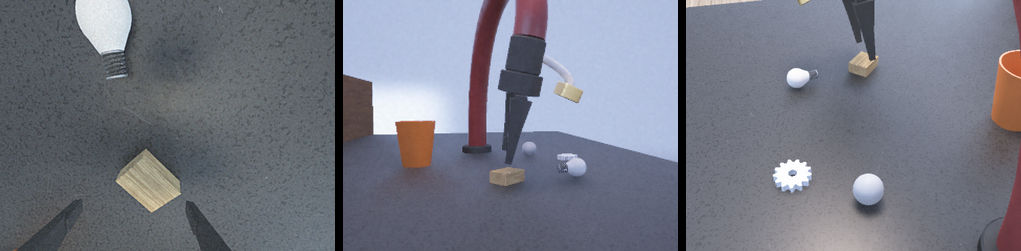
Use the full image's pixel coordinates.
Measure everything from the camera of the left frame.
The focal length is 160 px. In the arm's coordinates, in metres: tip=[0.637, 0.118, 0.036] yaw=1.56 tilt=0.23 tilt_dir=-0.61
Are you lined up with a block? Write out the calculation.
Block: at (149, 181)
Where the gripper would land: (139, 187)
Gap right in the picture ≈ 0.010 m
Gap up in the picture ≈ 0.008 m
Picture right, in the arm's axes = (cos(yaw), sin(yaw)) = (cos(1.56), sin(1.56)) = (0.011, 1.000)
Picture up, in the arm's axes = (-sin(yaw), cos(yaw)) = (-1.000, 0.011)
Move = gap right × picture right + gap up × picture up = 0.010 × (0.011, 1.000) + 0.008 × (-1.000, 0.011) = (-0.008, 0.010) m
Target = tip + move = (0.637, 0.118) + (-0.008, 0.010) = (0.629, 0.128) m
Distance to move = √((-0.008)² + 0.010²) = 0.013 m
Lined up (within 0.02 m)? 0.013 < 0.02, so yes
